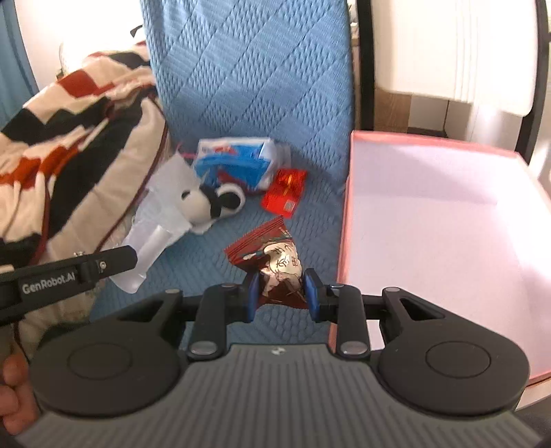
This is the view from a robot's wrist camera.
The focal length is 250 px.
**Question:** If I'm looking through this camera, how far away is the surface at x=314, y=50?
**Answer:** 30.3cm

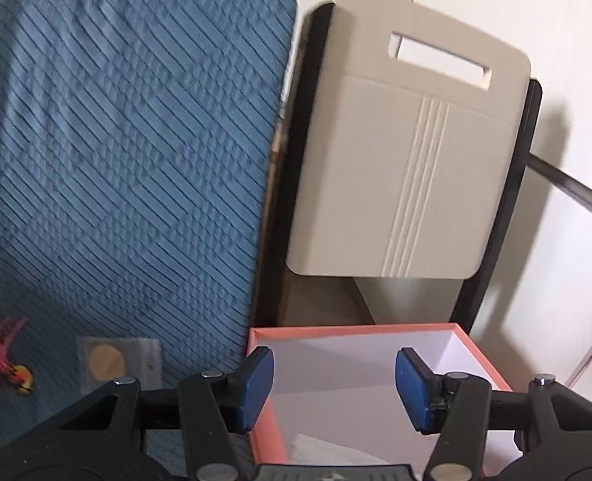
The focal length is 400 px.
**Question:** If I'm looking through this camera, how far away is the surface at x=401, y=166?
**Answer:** 44.8cm

